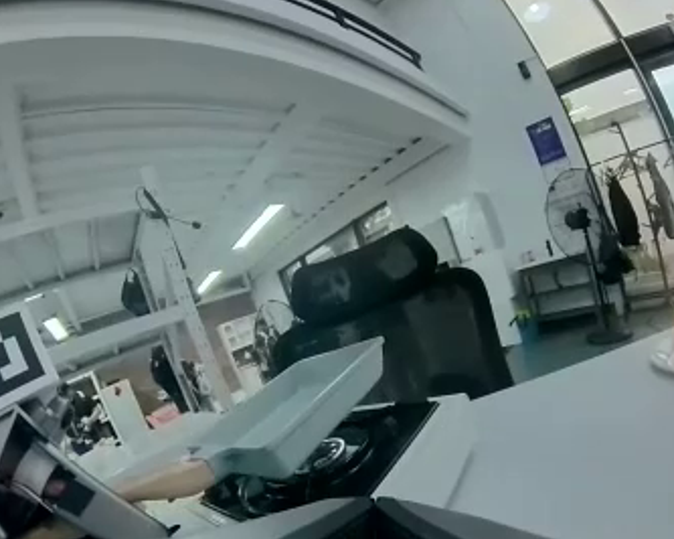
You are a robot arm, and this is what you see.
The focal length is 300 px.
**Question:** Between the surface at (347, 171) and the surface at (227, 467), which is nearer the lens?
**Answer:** The surface at (227, 467)

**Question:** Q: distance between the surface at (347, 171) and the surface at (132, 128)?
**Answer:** 2.59 m

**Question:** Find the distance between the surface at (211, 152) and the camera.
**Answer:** 2.66 m

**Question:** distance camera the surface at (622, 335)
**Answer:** 1.82 m

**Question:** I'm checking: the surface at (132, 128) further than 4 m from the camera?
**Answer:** No

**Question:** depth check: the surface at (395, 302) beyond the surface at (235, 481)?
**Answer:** Yes

